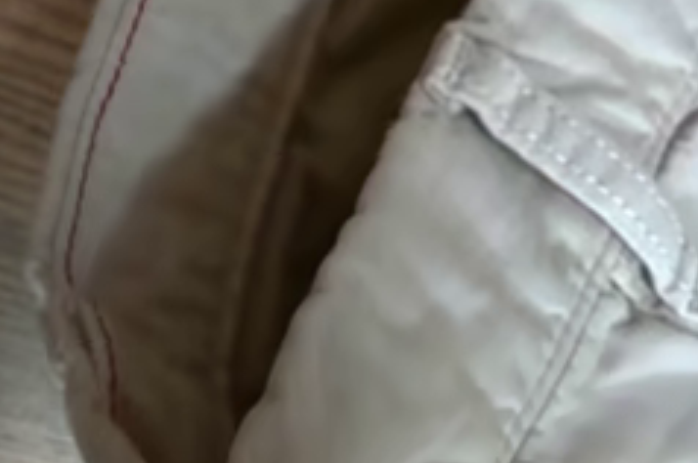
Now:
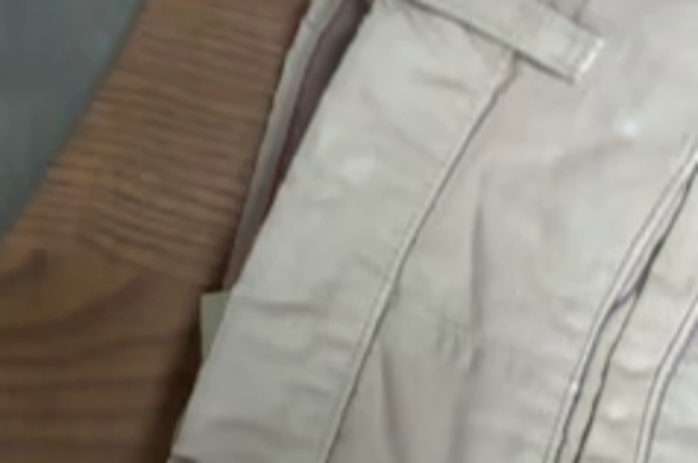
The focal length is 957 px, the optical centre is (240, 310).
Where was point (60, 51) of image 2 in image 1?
out of view
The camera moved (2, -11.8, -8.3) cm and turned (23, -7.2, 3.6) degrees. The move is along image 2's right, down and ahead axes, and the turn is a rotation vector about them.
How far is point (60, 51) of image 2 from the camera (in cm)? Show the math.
Match in image 1: out of view, so can't triangulate
Estimated depth: about 27.1 cm
